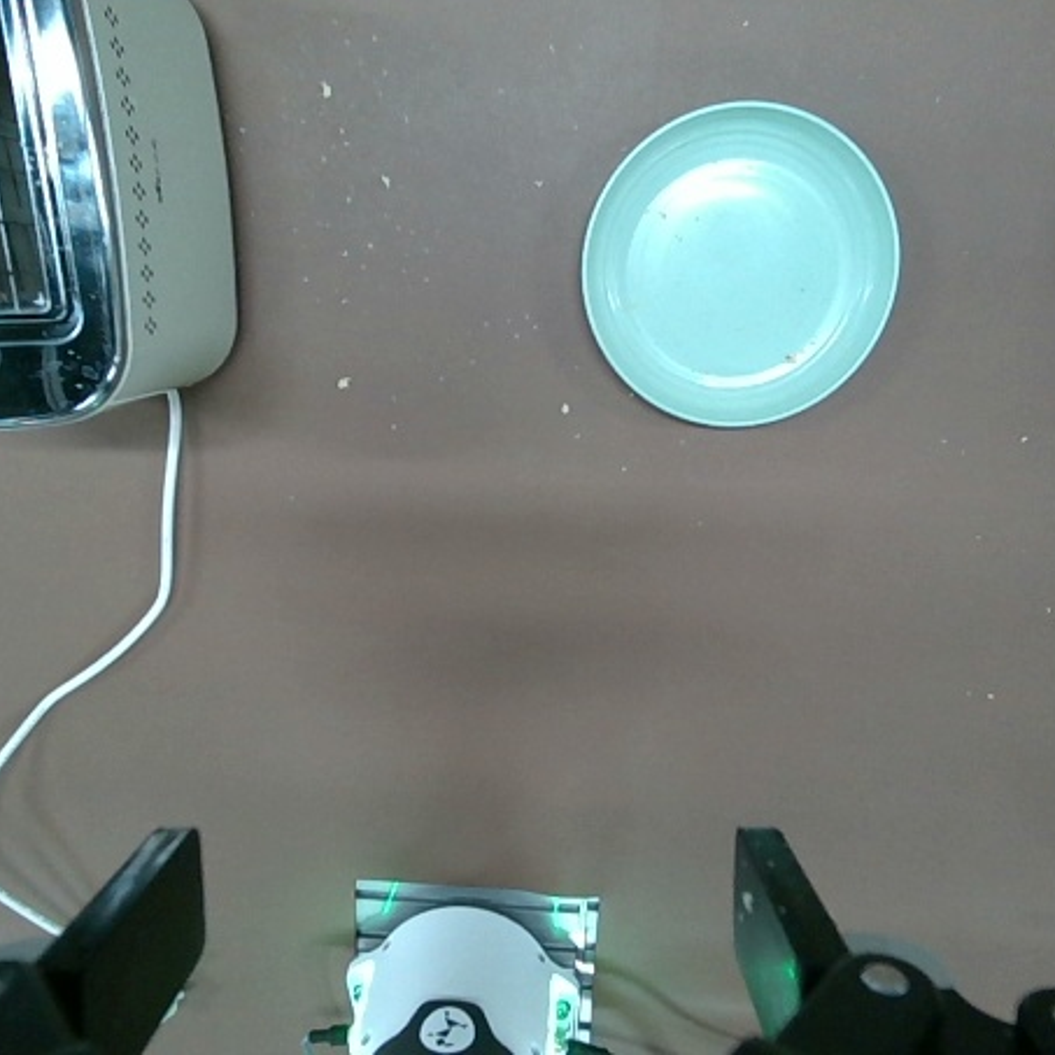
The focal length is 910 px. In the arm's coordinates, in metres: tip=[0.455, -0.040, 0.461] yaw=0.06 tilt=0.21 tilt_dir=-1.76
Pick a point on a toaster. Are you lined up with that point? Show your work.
Toaster: at (1, 152)
Spot straight below the gripper: (547, 400)
Gap right in the image ≈ -0.255 m
Gap up in the image ≈ 0.153 m
Image right, in the arm's axes = (cos(yaw), sin(yaw)) = (cos(0.06), sin(0.06)) = (0.998, 0.060)
Image up, in the arm's axes = (-sin(yaw), cos(yaw)) = (-0.060, 0.998)
Move = gap right * image right + gap up * image up = -0.255 * (0.998, 0.060) + 0.153 * (-0.060, 0.998) = (-0.264, 0.137) m
New position = tip + move = (0.455, -0.040) + (-0.264, 0.137) = (0.191, 0.097) m
Length of the move = sqrt((-0.264)^2 + 0.137^2) = 0.297 m
Lined up (within 0.02 m)? 0.297 >= 0.02, so no
